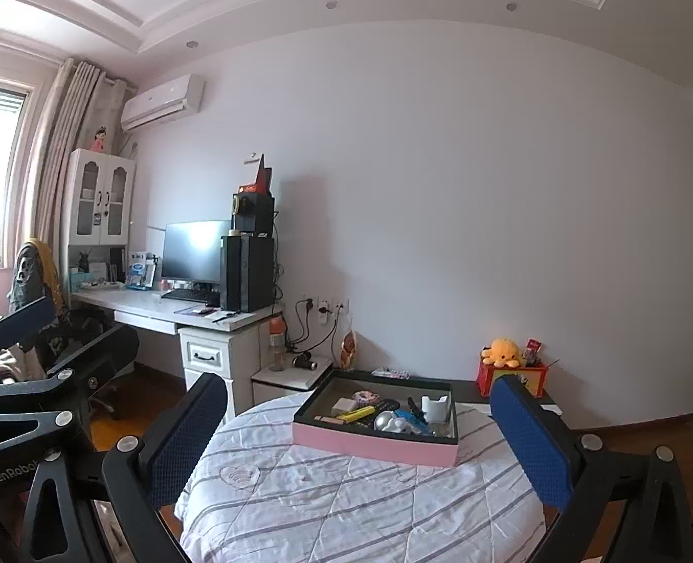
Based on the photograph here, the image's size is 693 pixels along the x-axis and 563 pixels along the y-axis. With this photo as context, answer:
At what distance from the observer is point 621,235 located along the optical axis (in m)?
1.278

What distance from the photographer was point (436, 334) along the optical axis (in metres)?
1.564

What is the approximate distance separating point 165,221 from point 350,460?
6.924 feet

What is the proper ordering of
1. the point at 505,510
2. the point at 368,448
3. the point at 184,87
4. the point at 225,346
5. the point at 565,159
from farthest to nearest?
1. the point at 184,87
2. the point at 565,159
3. the point at 225,346
4. the point at 368,448
5. the point at 505,510

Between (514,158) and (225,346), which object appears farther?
(514,158)

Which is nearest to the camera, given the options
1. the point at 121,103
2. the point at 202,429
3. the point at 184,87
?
the point at 202,429

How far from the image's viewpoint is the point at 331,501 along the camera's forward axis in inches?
13.79

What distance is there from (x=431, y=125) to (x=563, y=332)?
133.4 centimetres

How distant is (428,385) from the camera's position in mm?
659

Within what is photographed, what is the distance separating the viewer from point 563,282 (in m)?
1.388

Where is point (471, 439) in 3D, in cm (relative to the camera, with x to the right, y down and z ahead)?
(23.1, 29.3, 50.0)

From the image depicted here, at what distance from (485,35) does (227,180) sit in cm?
188.8

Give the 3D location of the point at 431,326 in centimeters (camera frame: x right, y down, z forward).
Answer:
(43.4, 23.0, 156.8)

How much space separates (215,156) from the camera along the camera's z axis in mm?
1833

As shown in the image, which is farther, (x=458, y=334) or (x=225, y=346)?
(x=458, y=334)

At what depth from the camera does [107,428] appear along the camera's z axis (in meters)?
1.297

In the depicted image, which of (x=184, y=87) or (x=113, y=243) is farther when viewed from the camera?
(x=113, y=243)

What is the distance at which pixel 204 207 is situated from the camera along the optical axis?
186.3 cm

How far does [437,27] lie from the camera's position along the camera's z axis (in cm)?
143.9

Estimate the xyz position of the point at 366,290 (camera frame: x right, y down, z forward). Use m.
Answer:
(0.103, 0.048, 1.636)

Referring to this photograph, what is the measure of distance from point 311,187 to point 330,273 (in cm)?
48.7

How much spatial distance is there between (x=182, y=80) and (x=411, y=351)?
93.48 inches

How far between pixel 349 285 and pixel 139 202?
5.929 ft
